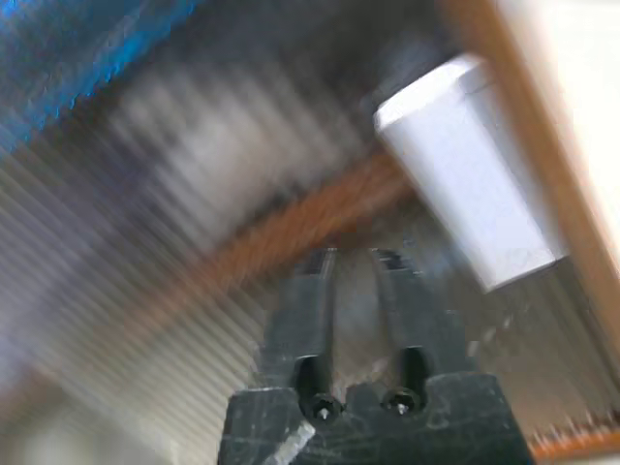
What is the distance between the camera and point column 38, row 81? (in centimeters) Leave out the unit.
12.8
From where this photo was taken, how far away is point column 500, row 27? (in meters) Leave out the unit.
0.099
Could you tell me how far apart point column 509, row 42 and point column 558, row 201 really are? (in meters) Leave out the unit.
0.050
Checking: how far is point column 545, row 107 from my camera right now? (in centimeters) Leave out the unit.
10.7
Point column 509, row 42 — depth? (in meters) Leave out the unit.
0.100
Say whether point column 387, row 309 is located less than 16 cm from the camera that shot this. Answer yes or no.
yes
